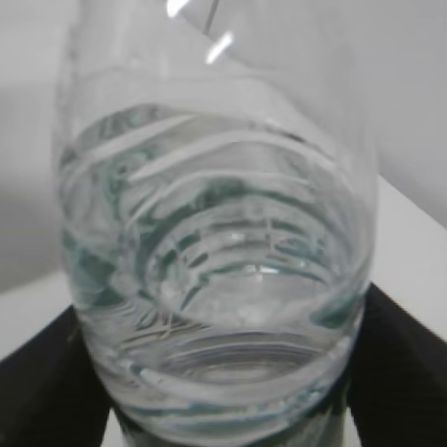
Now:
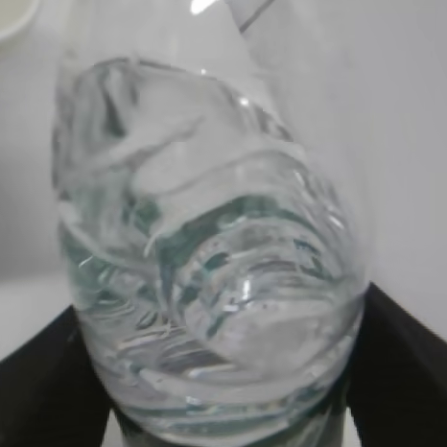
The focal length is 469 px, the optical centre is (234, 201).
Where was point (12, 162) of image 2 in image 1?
[38, 192]
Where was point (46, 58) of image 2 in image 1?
[38, 104]
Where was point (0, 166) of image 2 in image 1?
[28, 199]
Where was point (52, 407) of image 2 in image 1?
on the gripper
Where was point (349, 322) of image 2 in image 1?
on the gripper
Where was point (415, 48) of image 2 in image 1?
out of view
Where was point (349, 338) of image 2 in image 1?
on the gripper
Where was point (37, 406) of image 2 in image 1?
on the gripper
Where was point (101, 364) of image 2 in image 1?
on the gripper
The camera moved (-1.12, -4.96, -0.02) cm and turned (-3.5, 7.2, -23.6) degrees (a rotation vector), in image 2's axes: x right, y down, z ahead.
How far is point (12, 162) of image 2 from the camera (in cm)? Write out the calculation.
Same point in image 1: (38, 192)
Lens distortion: small
Corrected for the turn = (38, 192) rotated by (3.5, -7.2, 23.6) degrees = (-8, 67)
Disparity in y = 67 - 162 = -95 px
Pixels from centre = 67 - 201 = -134 px
Depth = (focal length * move down - pixels from centre * move ahead) / disparity = (469 * (-4.96) - (-134) * (-0.02)) / (-95) = (-2326.24 - 2.68) / (-95) = -2328.92 / (-95) = 24.5 cm
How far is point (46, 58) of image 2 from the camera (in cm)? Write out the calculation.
Same point in image 1: (38, 104)
Lens distortion: small
Corrected for the turn = (38, 104) rotated by (3.5, -7.2, 23.6) degrees = (29, -21)
Disparity in y = -21 - 58 = -79 px
Pixels from centre = -21 - 201 = -222 px
Depth = (focal length * move down - pixels from centre * move ahead) / disparity = (469 * (-4.96) - (-222) * (-0.02)) / (-79) = (-2326.24 - 4.44) / (-79) = -2330.68 / (-79) = 29.5 cm
